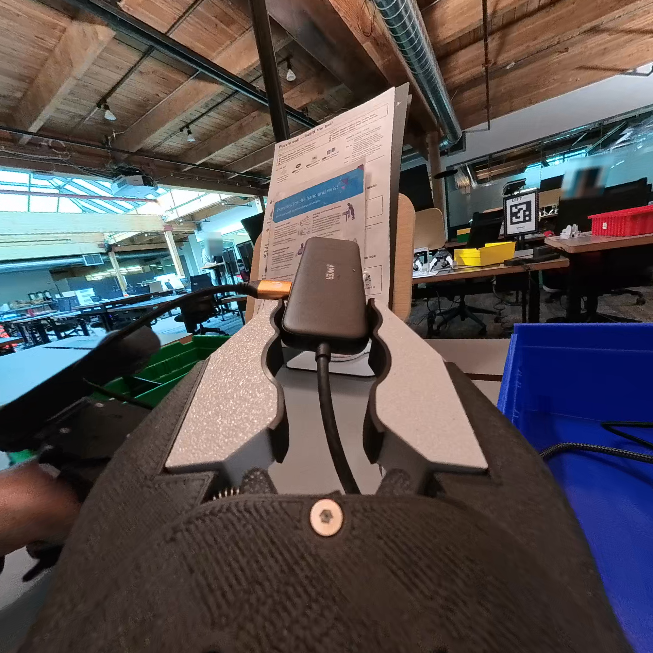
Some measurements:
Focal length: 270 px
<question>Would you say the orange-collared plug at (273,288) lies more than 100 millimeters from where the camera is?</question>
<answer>Yes.</answer>
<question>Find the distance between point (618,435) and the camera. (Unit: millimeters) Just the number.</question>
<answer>250</answer>
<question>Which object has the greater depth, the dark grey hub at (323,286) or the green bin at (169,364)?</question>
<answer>green bin</answer>
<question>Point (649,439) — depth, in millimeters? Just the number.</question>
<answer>248</answer>
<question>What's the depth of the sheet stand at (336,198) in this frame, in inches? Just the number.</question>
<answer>19.4</answer>
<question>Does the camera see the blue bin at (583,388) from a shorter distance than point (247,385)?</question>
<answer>No.</answer>
